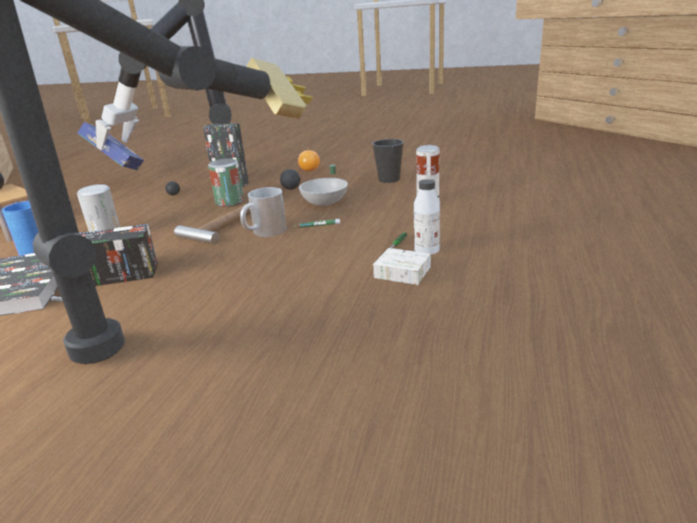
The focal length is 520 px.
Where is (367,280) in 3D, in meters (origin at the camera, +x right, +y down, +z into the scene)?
(0.034, 0.034, 0.931)

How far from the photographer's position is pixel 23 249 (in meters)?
1.104

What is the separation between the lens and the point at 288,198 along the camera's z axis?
137.5 centimetres

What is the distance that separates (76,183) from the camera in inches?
65.11

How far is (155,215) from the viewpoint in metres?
1.323

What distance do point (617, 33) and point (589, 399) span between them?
4.841 feet

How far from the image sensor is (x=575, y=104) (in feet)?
6.085

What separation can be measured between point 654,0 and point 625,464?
1.366 metres

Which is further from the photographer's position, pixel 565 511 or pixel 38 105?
pixel 38 105

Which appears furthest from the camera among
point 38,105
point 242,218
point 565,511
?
point 242,218

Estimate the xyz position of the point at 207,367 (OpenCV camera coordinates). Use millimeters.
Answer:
(-198, 149, 730)

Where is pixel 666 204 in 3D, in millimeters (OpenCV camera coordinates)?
(708, -127, 1156)

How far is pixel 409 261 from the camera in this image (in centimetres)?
92.1

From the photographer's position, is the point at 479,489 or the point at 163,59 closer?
the point at 479,489

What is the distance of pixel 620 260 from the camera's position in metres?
0.934

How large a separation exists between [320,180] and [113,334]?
72.5cm

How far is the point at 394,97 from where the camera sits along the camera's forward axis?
277.5 cm

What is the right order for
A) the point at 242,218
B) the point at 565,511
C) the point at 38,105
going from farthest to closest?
the point at 242,218
the point at 38,105
the point at 565,511

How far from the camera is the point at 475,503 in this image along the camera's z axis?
0.504m

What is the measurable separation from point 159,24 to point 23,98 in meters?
0.903

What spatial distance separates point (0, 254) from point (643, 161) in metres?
1.645

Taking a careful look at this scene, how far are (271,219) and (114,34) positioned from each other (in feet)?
1.706

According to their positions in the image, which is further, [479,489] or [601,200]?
[601,200]
